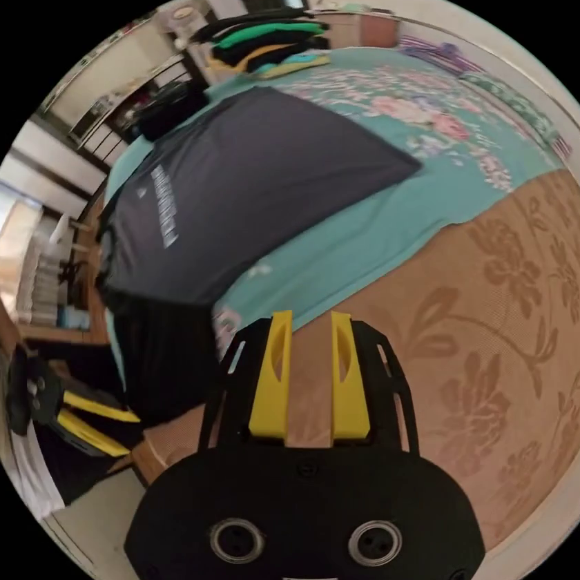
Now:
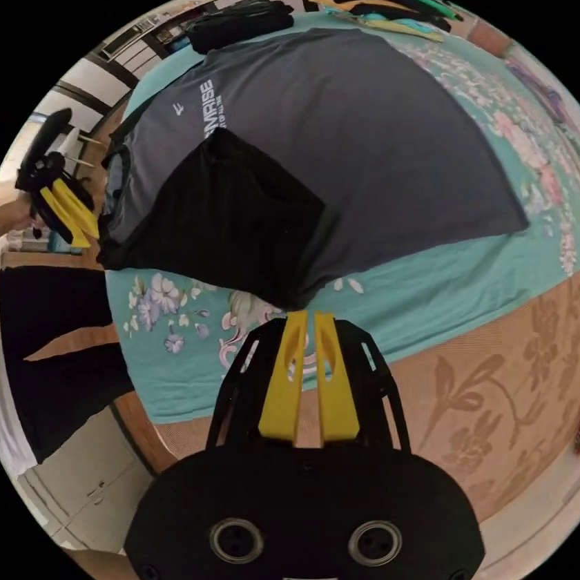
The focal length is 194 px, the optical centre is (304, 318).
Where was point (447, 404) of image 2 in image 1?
[404, 354]
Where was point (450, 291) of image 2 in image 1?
[351, 245]
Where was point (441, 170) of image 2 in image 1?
[318, 165]
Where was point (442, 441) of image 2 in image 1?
[429, 402]
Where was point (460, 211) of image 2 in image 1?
[342, 185]
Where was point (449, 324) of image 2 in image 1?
[362, 272]
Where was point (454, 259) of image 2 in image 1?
[347, 220]
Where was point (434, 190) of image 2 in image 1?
[314, 181]
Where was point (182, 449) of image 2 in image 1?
[166, 458]
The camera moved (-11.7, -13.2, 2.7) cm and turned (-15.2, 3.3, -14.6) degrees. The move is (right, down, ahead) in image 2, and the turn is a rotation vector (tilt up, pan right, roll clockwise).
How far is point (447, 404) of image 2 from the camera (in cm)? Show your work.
Same point in image 1: (404, 354)
Lens distortion: too large to triangulate
Depth ≈ 26.1 cm
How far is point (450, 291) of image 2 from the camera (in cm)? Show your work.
Same point in image 1: (351, 245)
Lens distortion: too large to triangulate
Depth ≈ 23.5 cm
